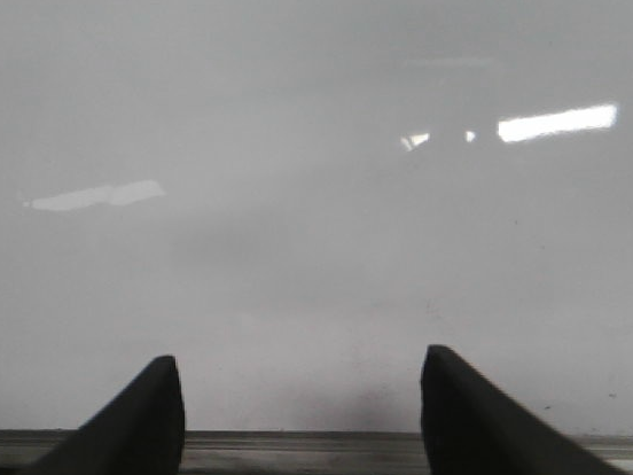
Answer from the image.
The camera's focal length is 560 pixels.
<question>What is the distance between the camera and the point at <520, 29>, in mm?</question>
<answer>Roughly 184 millimetres.</answer>
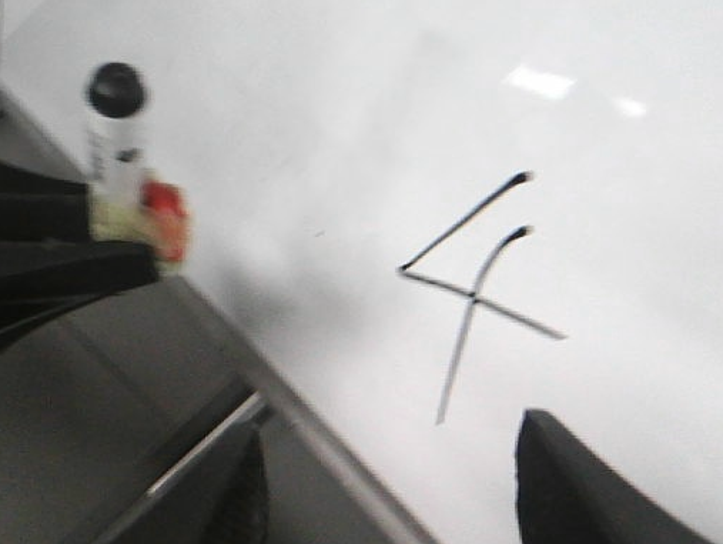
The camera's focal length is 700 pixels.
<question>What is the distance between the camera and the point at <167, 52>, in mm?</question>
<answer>Roughly 468 millimetres.</answer>
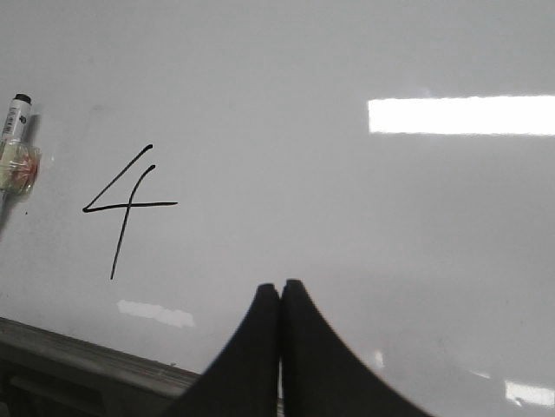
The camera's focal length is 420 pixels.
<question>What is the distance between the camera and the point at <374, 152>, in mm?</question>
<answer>Roughly 298 millimetres.</answer>
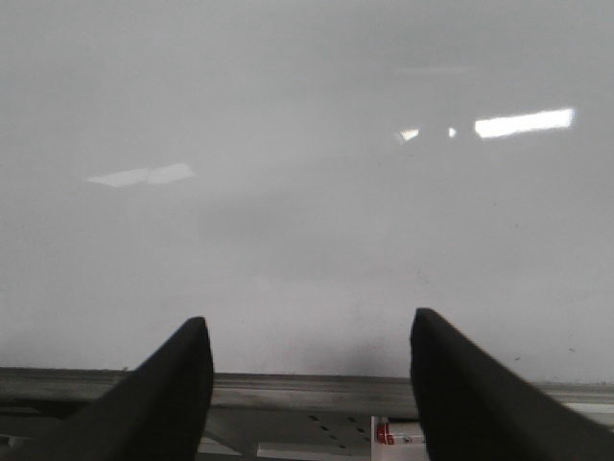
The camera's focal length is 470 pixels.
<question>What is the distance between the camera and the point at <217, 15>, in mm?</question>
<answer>Roughly 219 millimetres.</answer>
